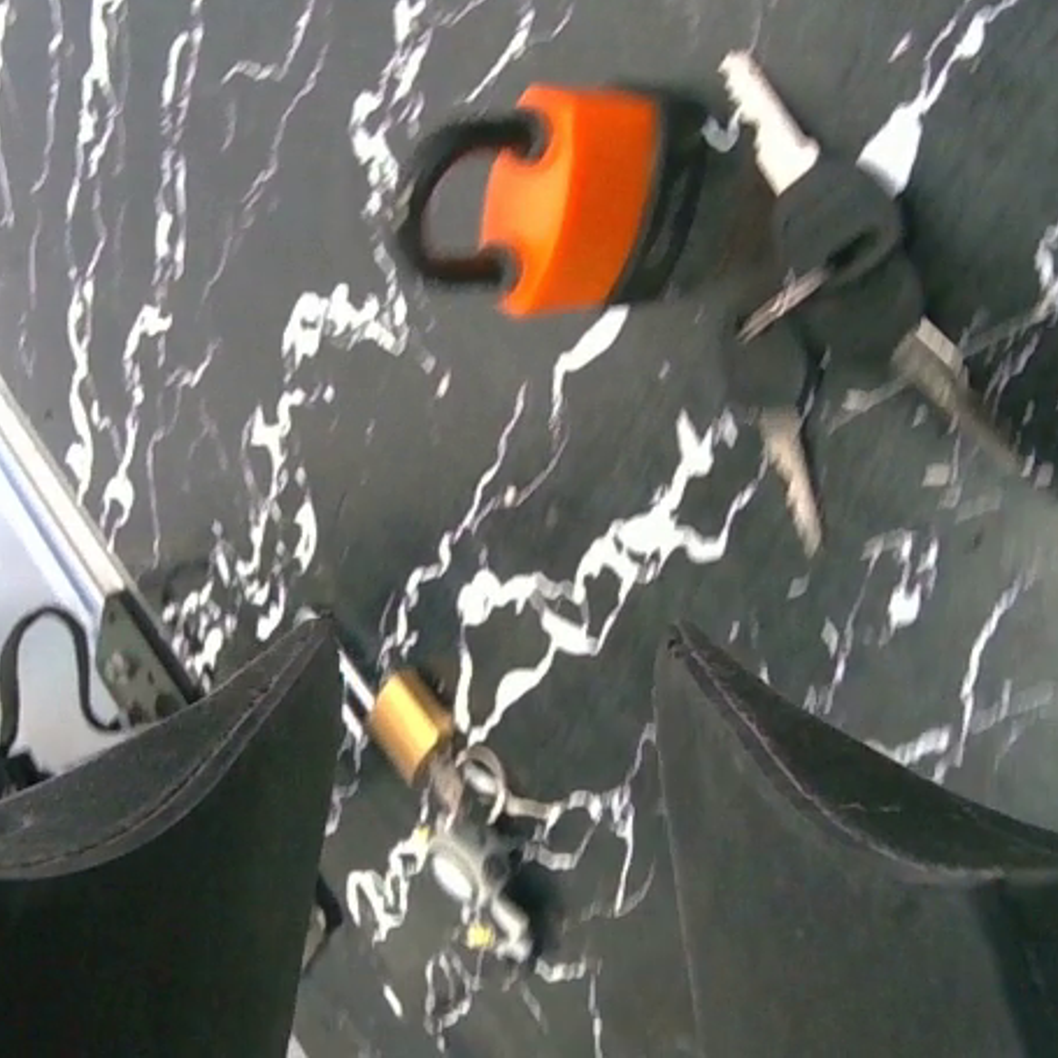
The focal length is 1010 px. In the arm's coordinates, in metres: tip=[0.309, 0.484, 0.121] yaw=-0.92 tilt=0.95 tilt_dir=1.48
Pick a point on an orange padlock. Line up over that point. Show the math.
Orange padlock: at (598, 149)
Going straight down, the gripper lands at: (814, 510)
Error right in the image ≈ -0.030 m
Error up in the image ≈ 0.072 m
Image right, in the arm's axes = (cos(yaw), sin(yaw)) = (cos(-0.92), sin(-0.92)) = (0.606, -0.796)
Image up, in the arm's axes = (-sin(yaw), cos(yaw)) = (0.796, 0.606)
Move = error right × image right + error up × image up = -0.030 × (0.606, -0.796) + 0.072 × (0.796, 0.606) = (0.039, 0.068) m
Target = tip + move = (0.309, 0.484) + (0.039, 0.068) = (0.348, 0.552) m
Length of the move = √(0.039² + 0.068²) = 0.078 m
Lined up before moving (within 0.02 m)? 0.078 ≥ 0.02, so no
